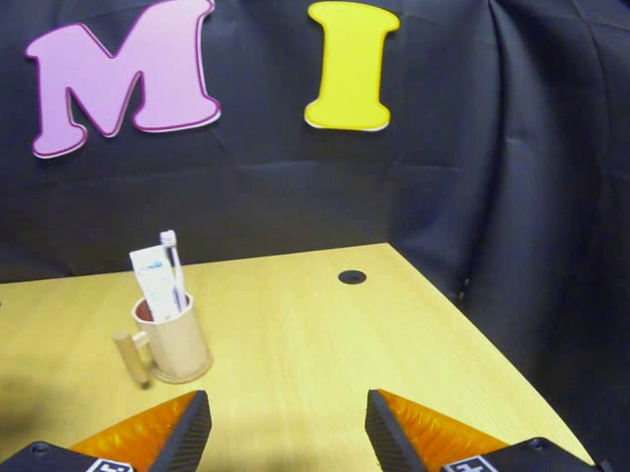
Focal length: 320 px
<question>Give the 3D distance separating the spot at pixel 527,327 and the spot at pixel 516,220. Use centimetres. Answer in JSON.</question>
<answer>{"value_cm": 26.3}</answer>
<question>Give me the difference in range between the spot at pixel 516,220 and the spot at pixel 276,342, the first being farther. Use centimetres. Answer in JSON.</question>
<answer>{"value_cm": 14.0}</answer>
<question>Which is nearest the camera out of the spot at pixel 265,191 and the spot at pixel 392,401? Answer in JSON.</question>
<answer>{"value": "spot at pixel 392,401"}</answer>
<question>How far is the spot at pixel 122,56 from where the picture was taken (centimetres)? Answer in JSON.</question>
<answer>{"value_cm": 38.7}</answer>
